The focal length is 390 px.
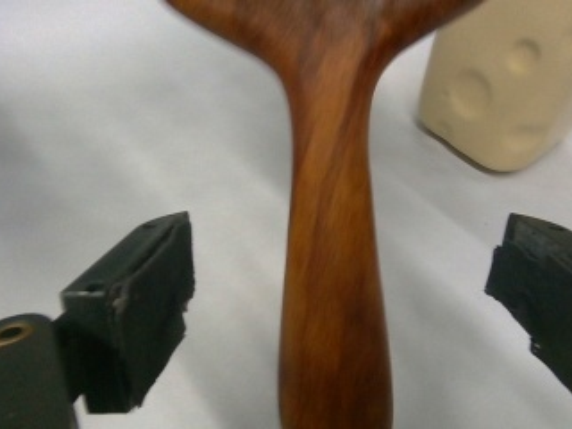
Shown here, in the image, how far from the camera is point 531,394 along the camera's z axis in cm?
16.1

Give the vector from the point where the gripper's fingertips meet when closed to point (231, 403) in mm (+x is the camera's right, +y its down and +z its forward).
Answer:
(-37, 71, 52)

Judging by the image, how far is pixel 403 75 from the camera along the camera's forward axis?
0.30 meters

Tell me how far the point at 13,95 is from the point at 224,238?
0.708ft

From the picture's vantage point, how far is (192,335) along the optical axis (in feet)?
0.60

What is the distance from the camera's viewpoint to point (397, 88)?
0.29 meters

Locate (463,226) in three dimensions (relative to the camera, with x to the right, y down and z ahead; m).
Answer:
(0.101, 0.007, 0.215)

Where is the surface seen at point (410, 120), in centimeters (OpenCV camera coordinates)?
(8.9, -6.7, 27.2)

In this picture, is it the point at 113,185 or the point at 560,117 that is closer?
the point at 560,117

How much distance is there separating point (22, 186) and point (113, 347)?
0.22 metres

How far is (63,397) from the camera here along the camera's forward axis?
5.1 centimetres

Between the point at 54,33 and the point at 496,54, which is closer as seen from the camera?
the point at 496,54

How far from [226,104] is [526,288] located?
0.25 meters

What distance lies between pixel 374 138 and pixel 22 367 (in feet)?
0.78

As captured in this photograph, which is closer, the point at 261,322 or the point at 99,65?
the point at 261,322

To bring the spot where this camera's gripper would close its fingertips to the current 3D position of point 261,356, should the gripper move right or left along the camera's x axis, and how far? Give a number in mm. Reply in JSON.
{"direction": "left", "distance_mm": 25}

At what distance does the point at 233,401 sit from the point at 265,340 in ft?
0.10

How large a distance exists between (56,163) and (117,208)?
2.41 inches

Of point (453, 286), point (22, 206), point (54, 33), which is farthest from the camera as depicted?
point (54, 33)

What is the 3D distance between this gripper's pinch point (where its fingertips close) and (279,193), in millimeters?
124

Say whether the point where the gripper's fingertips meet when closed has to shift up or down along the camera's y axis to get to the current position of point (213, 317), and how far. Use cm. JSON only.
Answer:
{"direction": "down", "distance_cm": 4.1}

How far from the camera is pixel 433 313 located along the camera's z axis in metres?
0.18

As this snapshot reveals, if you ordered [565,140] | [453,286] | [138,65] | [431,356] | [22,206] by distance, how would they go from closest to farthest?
[431,356] → [453,286] → [22,206] → [565,140] → [138,65]

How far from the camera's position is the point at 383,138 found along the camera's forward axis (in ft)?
0.86

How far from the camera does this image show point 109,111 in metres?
0.28

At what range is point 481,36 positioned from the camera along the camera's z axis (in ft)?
0.63

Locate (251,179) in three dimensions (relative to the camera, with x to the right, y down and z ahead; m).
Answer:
(-0.021, -0.021, 0.241)
